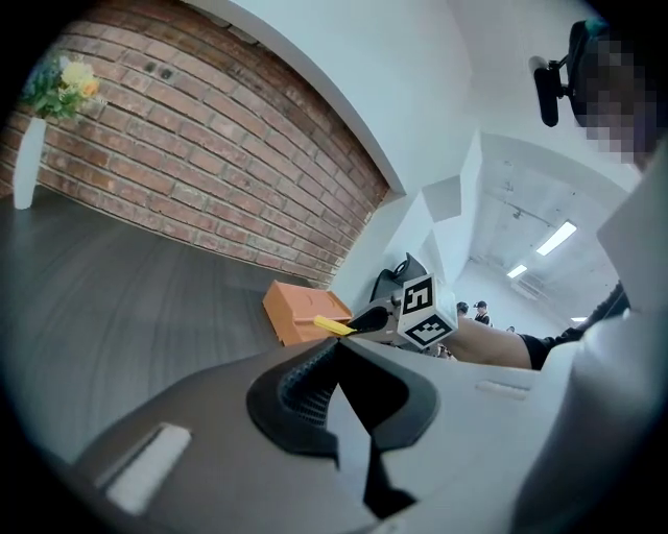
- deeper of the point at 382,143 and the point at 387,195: point at 387,195
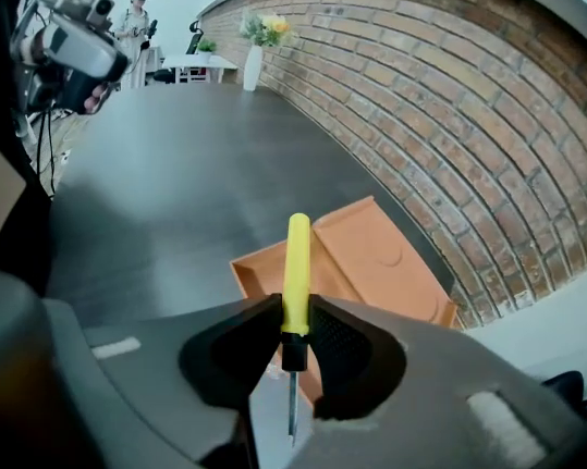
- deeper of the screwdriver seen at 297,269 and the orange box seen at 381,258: orange box
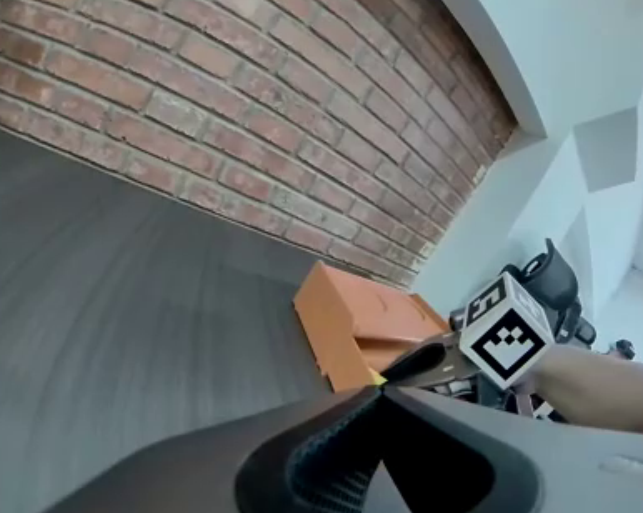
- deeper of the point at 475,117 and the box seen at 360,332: point at 475,117
